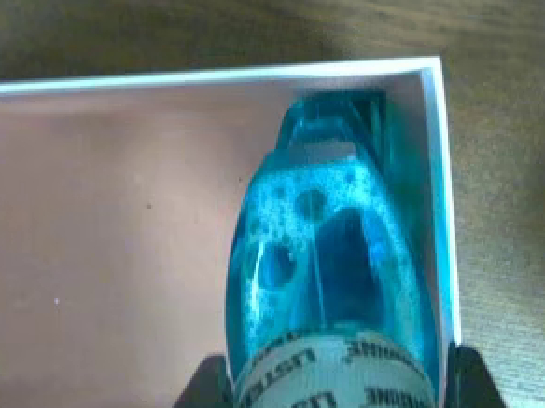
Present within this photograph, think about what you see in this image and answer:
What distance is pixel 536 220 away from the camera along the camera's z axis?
24.6 centimetres

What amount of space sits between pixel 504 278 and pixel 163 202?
0.468ft

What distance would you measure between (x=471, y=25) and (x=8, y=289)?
0.213 metres

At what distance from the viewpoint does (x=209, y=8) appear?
9.32 inches

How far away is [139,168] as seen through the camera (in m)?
0.241

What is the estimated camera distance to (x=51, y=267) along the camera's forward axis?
0.243m

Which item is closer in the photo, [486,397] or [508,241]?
[486,397]

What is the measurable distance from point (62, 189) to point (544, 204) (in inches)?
7.67

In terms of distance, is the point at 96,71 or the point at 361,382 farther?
the point at 96,71

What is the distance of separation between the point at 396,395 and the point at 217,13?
0.194 metres

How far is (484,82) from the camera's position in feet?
0.793

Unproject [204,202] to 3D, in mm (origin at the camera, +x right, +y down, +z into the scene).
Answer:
(-27, -1, 243)

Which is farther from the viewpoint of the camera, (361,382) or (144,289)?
(144,289)

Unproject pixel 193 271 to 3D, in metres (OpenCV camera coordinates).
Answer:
(-0.031, 0.026, 0.245)

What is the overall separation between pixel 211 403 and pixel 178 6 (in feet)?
0.632

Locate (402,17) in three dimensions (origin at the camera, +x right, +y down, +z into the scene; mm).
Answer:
(53, -76, 239)

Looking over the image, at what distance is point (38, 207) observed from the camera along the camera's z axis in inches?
9.50

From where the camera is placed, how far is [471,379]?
7.8 cm

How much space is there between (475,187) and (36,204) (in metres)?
0.175

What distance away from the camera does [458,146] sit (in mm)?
244

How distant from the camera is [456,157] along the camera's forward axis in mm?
244
